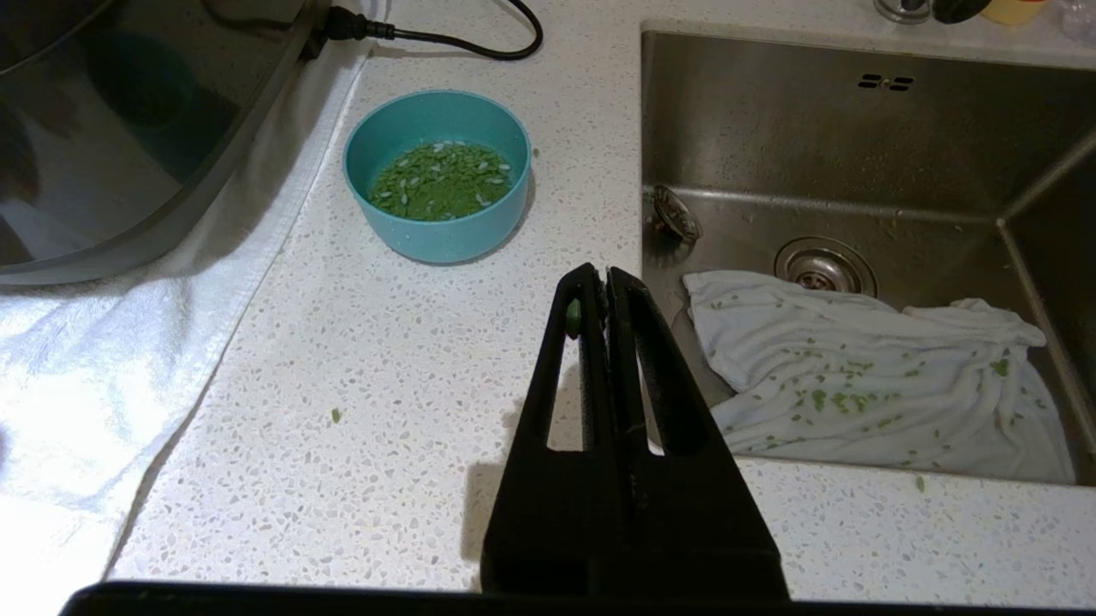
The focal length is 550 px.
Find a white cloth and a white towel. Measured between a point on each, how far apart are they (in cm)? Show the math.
White cloth: pixel (128, 367), depth ≈ 27.7 cm
White towel: pixel (864, 376), depth ≈ 48.6 cm
Difference in the image plane ≈ 49.2 cm
Depth difference = 48.6 - 27.7 = 20.9 cm
Distance = sqrt(difference in the image plane^2 + depth difference^2) = sqrt(49.2^2 + 20.9^2) = 53.5 cm
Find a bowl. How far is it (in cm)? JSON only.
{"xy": [438, 170], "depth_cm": 35.0}
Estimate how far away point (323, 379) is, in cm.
29.0
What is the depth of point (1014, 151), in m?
0.52
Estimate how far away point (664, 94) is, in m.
0.51
